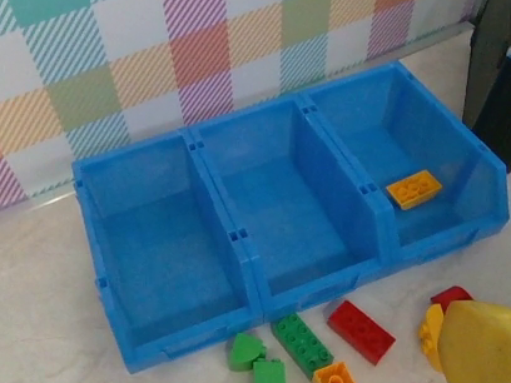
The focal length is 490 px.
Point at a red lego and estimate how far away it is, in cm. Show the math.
Pixel: (350, 322)
Edges: (350, 343), (370, 319)
Size in the image = sqrt((370 - 350)^2 + (343 - 319)^2) = 31 px
Real size: about 3.4 cm
Depth = focal length * real size / size in the image = 490 * 3.4 / 31 = 53.7 cm
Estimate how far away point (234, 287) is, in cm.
57.1
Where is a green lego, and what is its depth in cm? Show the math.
Pixel: (311, 354)
Edges: (289, 353), (313, 334)
Size in the image = sqrt((313 - 289)^2 + (353 - 334)^2) = 31 px
Real size: about 3.2 cm
Depth = focal length * real size / size in the image = 490 * 3.2 / 31 = 50.6 cm
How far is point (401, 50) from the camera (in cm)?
88.2
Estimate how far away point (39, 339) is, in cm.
57.9
